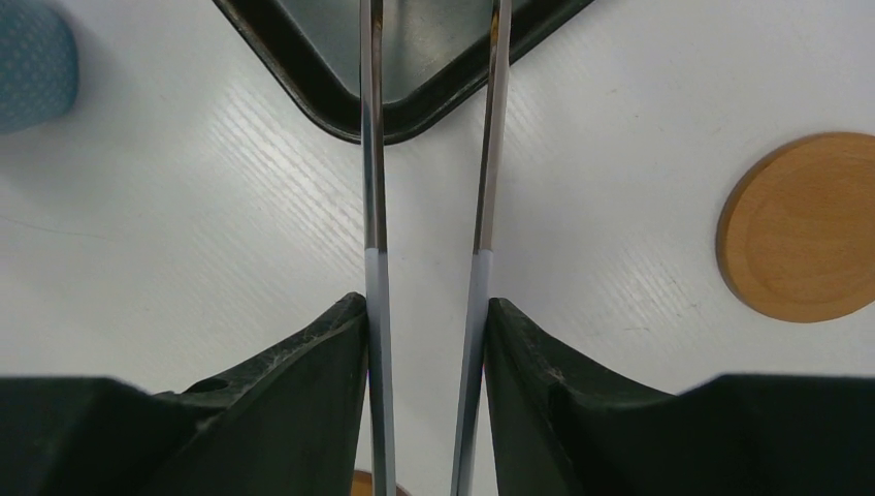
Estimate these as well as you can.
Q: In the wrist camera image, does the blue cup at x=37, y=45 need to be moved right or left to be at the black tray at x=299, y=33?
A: right
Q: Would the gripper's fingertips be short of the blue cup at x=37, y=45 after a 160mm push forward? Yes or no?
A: no
